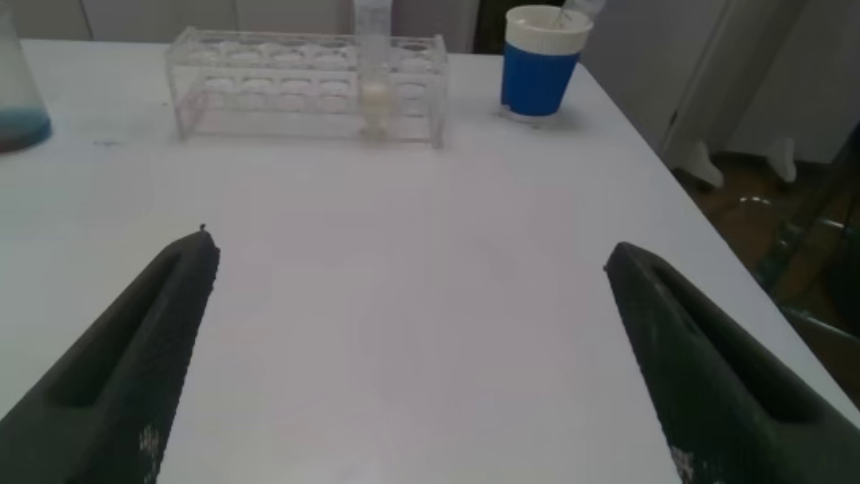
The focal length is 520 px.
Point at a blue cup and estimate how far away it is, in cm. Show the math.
Location: (548, 34)
Edge pixels: (505, 61), (574, 66)
Size in the image = sqrt((574 - 505)**2 + (66 - 61)**2) = 69 px
Physical size ~ 6.3 cm
Distance = focal length * physical size / size in the image = 520 * 6.3 / 69 = 47.5 cm
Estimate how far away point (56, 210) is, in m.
0.38
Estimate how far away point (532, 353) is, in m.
0.29
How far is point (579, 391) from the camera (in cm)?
26.9
